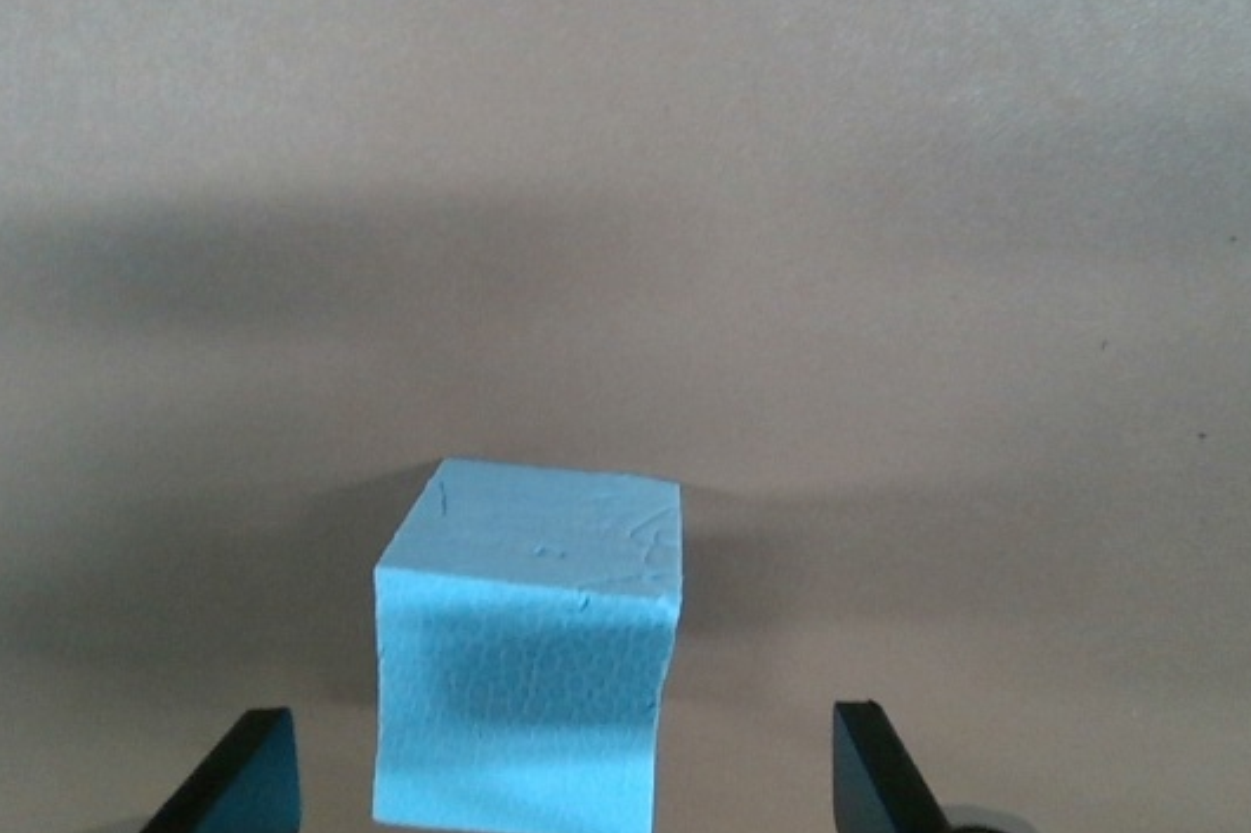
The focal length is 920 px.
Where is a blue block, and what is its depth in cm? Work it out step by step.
Location: (529, 586)
Opposite edges: (378, 635), (667, 666)
Size in the image = √((667 − 378)² + (666 − 635)²) = 291 px
True size ≈ 5.4 cm
Depth = focal length × true size / size in the image = 920 × 5.4 / 291 = 17.1 cm
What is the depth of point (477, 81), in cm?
20.1
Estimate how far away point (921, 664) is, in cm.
23.7
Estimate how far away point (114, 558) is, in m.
0.24
